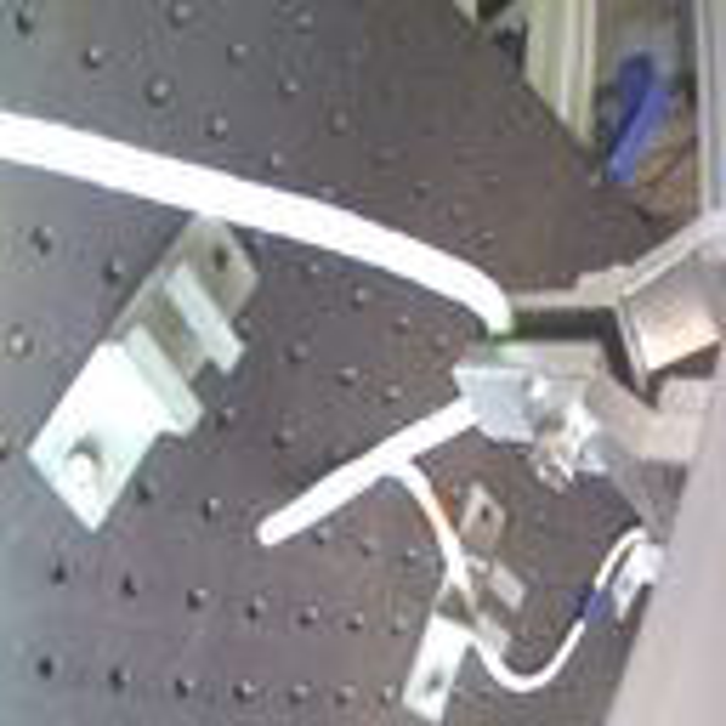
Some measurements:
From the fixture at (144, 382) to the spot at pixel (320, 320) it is 0.08 metres.
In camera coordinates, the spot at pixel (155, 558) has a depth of 0.19 metres.
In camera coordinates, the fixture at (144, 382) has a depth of 0.17 metres.
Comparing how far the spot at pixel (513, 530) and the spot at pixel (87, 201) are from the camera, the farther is the spot at pixel (513, 530).
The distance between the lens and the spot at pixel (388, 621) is 0.25 metres.
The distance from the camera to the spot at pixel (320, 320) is 0.23 metres.
